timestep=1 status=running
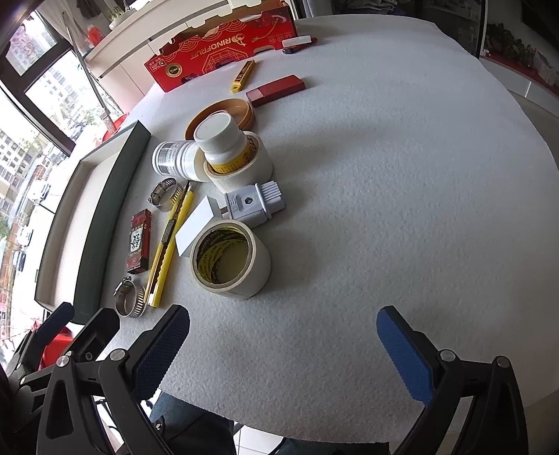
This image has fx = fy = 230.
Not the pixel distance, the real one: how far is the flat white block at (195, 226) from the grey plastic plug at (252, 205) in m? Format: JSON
{"answer_m": 0.048}

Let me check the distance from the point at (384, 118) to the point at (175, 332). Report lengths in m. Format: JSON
{"answer_m": 0.240}

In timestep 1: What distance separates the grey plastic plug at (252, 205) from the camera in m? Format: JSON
{"answer_m": 0.166}

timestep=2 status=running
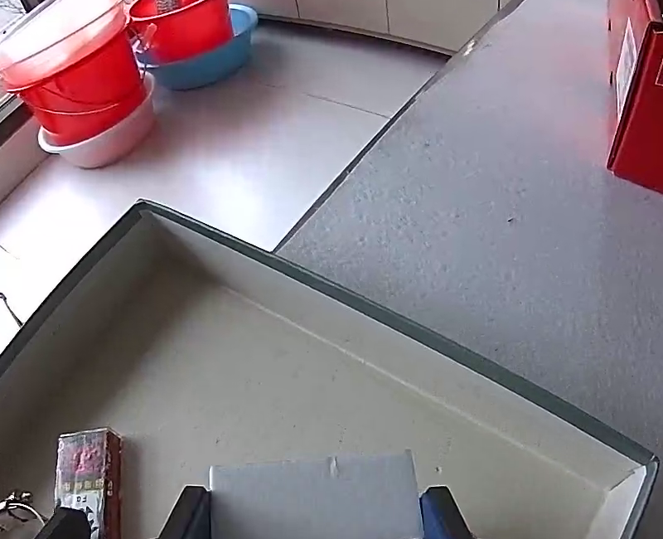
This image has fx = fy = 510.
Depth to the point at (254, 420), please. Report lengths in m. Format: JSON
{"answer_m": 0.168}

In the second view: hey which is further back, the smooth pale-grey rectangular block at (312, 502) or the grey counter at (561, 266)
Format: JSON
{"answer": "grey counter"}

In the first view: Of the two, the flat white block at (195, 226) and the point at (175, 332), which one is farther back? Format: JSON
{"answer": "flat white block at (195, 226)"}

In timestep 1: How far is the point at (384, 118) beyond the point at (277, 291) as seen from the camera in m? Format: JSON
{"answer_m": 0.036}

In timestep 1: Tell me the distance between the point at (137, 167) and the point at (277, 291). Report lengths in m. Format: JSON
{"answer_m": 0.278}

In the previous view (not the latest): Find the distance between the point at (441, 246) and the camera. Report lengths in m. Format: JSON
{"answer_m": 0.131}

